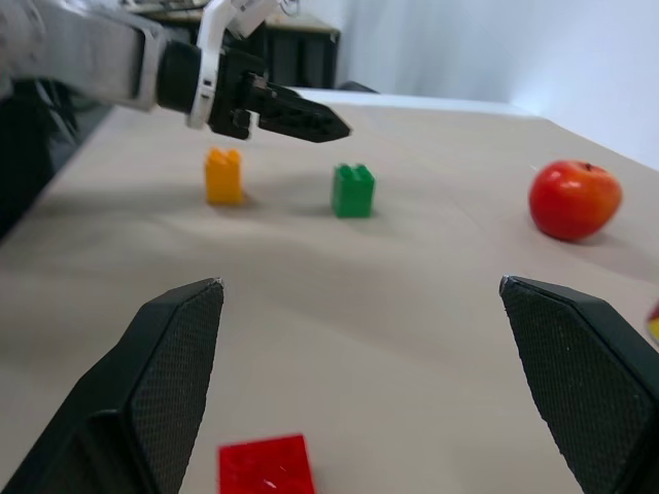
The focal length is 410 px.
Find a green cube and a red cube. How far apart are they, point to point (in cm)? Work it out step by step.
Green cube: at (353, 190), depth ≈ 35.3 cm
Red cube: at (265, 466), depth ≈ 14.3 cm
Gap in the image plane ≈ 13.5 cm
Depth gap = 35.3 - 14.3 = 21.0 cm
Total distance = sqrt(gap in the image plane^2 + depth gap^2) = sqrt(13.5^2 + 21.0^2) = 25.0 cm
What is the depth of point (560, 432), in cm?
7.8
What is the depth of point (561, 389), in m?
0.078
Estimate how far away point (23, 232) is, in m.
0.303
